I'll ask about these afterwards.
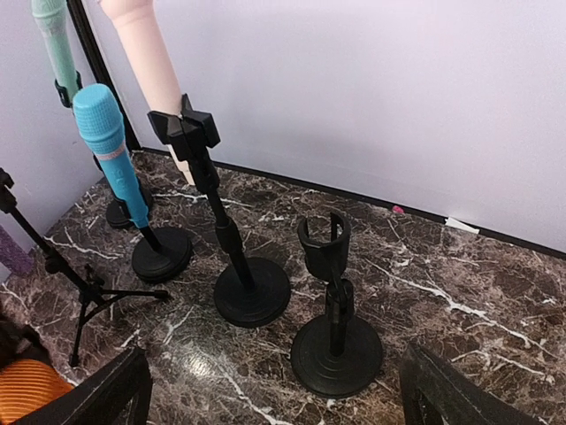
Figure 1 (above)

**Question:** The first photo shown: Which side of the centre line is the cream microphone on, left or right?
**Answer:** Left

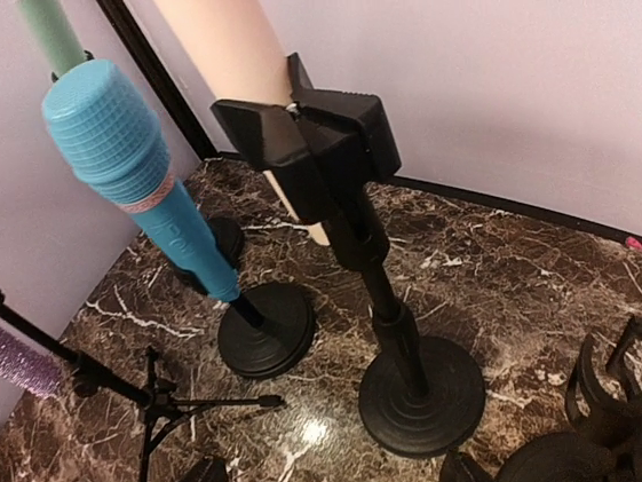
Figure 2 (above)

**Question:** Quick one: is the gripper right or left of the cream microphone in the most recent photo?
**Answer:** Right

